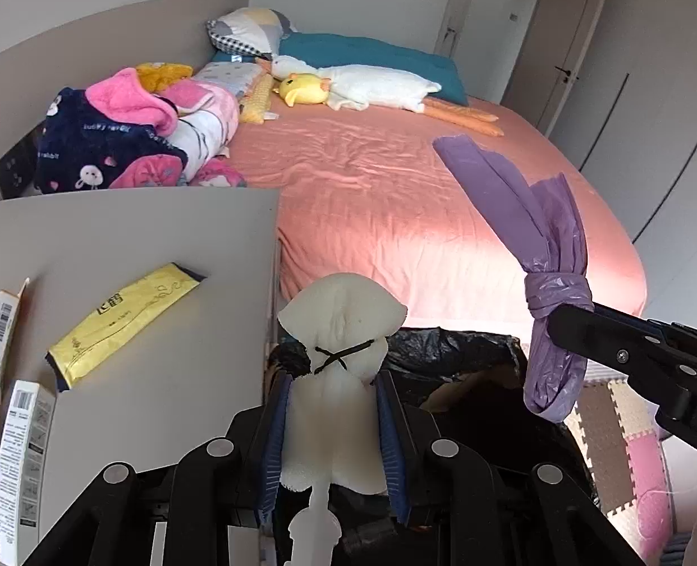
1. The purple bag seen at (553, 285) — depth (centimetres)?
~13.3 centimetres
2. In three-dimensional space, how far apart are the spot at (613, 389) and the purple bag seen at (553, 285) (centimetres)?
~163.4 centimetres
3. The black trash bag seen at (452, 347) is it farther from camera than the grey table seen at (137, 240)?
Yes
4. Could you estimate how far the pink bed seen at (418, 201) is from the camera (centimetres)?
~94.8 centimetres
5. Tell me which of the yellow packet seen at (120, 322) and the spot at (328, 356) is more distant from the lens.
The yellow packet seen at (120, 322)
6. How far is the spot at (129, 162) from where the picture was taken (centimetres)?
~44.1 centimetres
